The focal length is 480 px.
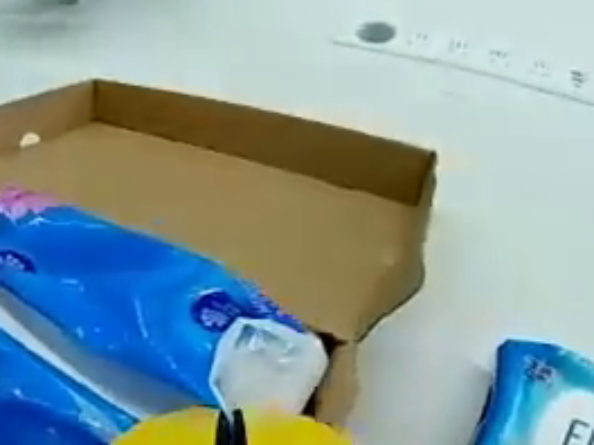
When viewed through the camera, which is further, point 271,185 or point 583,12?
point 583,12

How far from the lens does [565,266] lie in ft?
0.94

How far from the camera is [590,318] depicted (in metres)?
0.26

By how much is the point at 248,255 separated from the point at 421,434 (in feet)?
0.46

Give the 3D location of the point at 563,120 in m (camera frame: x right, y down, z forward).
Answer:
(0.237, -0.085, 0.363)

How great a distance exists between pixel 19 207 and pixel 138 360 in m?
0.07

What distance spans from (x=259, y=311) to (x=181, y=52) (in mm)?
423

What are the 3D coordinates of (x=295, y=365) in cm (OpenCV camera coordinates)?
(0.0, 4.1, 13.3)

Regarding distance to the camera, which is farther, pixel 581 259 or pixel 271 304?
pixel 581 259

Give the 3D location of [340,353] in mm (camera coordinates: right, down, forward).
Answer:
(18, 52, 183)

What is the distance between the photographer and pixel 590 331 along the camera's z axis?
0.26m

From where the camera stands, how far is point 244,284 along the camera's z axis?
0.460 feet

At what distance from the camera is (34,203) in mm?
147

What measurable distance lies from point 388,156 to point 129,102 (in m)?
0.22

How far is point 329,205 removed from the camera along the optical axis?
0.985 feet

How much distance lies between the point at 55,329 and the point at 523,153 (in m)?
0.34

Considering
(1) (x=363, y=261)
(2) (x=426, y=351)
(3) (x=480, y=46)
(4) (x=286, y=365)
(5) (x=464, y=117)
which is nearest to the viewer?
(4) (x=286, y=365)

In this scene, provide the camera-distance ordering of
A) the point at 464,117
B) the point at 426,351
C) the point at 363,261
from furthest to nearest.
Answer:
the point at 464,117 → the point at 426,351 → the point at 363,261

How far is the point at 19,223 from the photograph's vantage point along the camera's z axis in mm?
143

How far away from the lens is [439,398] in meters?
0.25

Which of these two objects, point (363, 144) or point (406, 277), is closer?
point (406, 277)

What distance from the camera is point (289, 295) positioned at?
209mm

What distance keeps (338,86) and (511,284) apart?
0.760 feet
